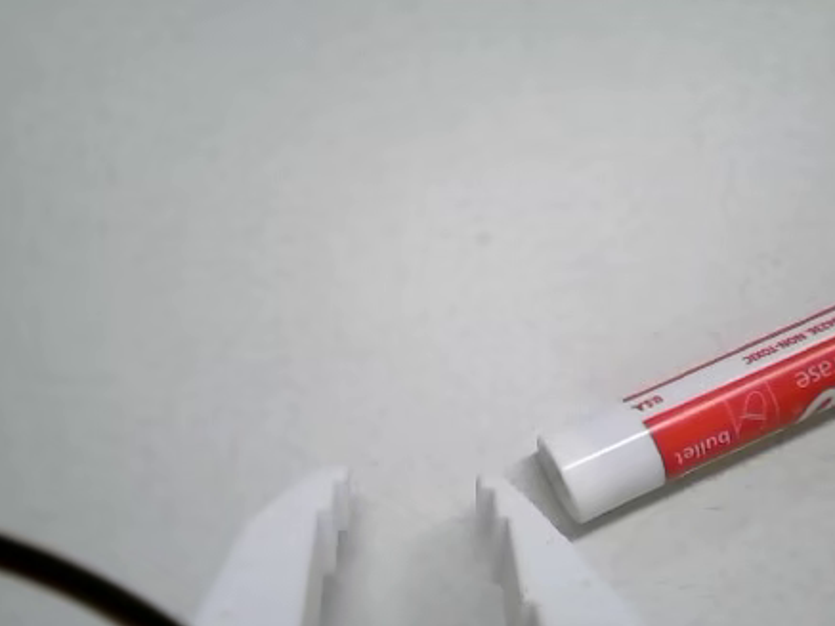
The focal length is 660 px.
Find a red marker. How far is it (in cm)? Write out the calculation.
Position in the image: (795, 382)
Edges: (791, 324), (830, 409)
Apparent size = sqrt((830 - 791)**2 + (409 - 324)**2) = 94 px
True size ~ 1.8 cm
Depth = focal length * true size / apparent size = 660 * 1.8 / 94 = 12.6 cm
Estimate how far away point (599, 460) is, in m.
0.121
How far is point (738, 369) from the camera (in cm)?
12.4
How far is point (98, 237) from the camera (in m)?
0.145
